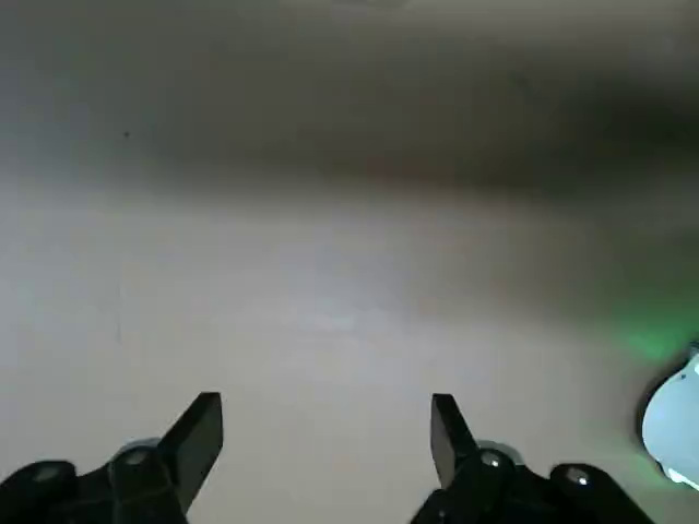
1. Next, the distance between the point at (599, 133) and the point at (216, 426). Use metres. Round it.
0.51 m
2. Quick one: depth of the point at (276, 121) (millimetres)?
402 mm
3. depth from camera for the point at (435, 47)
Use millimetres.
419 mm
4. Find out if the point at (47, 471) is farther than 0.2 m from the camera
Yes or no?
no
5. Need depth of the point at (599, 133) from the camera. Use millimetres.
473 mm
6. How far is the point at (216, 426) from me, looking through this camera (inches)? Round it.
6 in
